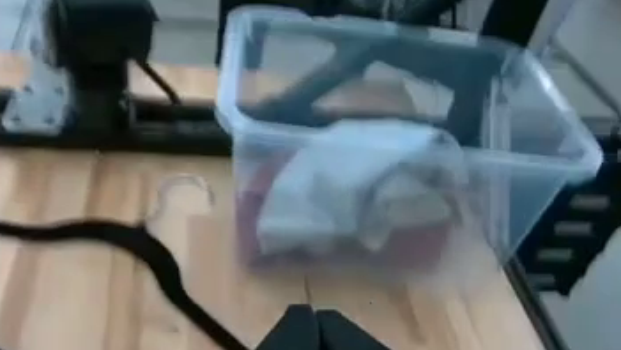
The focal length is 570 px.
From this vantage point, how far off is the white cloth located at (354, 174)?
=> 0.384 meters
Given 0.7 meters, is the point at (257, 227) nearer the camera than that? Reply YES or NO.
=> YES
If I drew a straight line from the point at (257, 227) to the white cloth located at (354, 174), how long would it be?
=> 0.083 meters
